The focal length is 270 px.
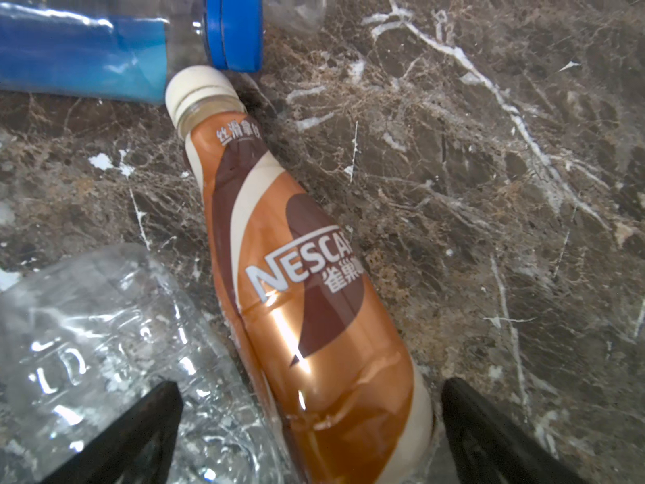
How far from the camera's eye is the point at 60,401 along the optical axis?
0.394 feet

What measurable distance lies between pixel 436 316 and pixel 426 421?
0.07 meters

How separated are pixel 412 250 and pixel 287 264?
3.63 inches

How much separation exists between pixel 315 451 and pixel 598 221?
0.22 meters

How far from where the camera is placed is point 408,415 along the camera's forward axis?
0.09m

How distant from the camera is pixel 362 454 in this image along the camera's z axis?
3.21 inches

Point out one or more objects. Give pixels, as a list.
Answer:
- crushed clear bottle (113, 356)

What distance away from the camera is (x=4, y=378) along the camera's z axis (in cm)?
11.7

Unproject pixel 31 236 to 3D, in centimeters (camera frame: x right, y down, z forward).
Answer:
(-14.0, -0.2, 12.4)

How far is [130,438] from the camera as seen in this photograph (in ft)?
0.23

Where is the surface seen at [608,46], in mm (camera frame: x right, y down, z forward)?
(201, -130, 198)

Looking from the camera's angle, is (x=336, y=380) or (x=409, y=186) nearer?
(x=336, y=380)

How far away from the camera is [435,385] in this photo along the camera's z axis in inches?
5.99

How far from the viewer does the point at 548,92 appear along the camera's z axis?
18.6cm

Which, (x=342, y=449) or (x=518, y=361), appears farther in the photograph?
(x=518, y=361)

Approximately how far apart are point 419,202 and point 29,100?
21.2 centimetres

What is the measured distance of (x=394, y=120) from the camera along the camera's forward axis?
0.16 meters
